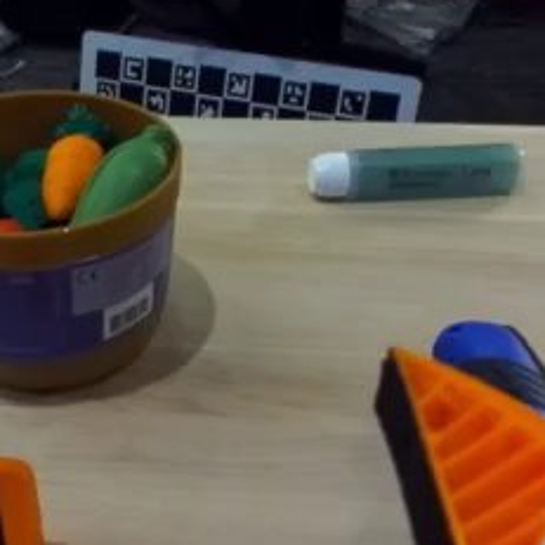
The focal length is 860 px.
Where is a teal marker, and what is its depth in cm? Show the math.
Position in the image: (425, 171)
Edge pixels: (309, 177), (517, 168)
Size in the image = √((517 − 309)² + (177 − 168)²) = 208 px
Actual size ≈ 13.3 cm
Depth = focal length × actual size ÷ size in the image = 860 × 13.3 ÷ 208 = 55.0 cm
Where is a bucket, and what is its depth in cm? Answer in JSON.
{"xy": [43, 300], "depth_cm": 36.9}
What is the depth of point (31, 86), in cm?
310.5
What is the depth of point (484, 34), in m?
3.130
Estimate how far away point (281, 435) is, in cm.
39.6
